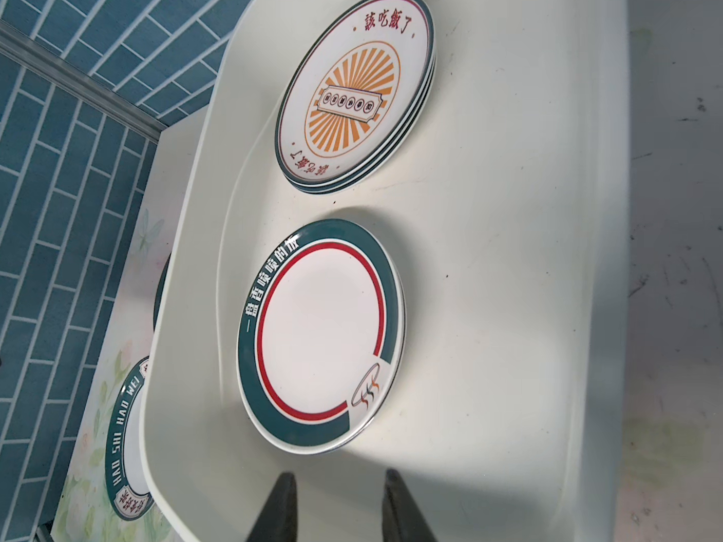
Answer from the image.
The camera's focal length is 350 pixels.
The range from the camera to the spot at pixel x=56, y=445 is 0.568 meters.
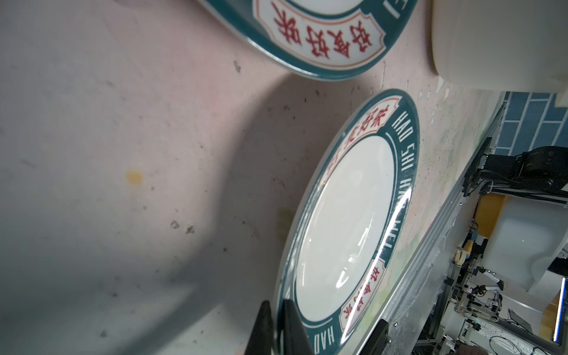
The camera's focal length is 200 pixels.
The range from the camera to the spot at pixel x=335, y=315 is 0.157 meters.
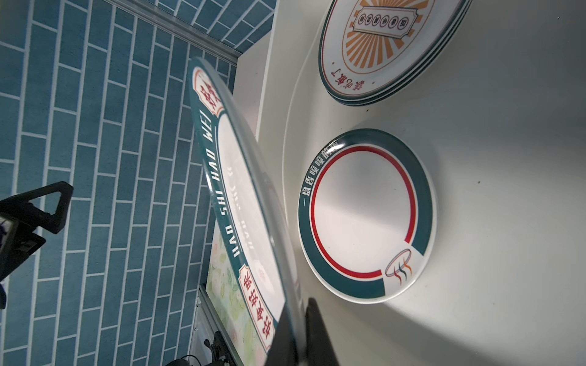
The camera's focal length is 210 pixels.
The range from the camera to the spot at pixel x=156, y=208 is 0.614 meters.
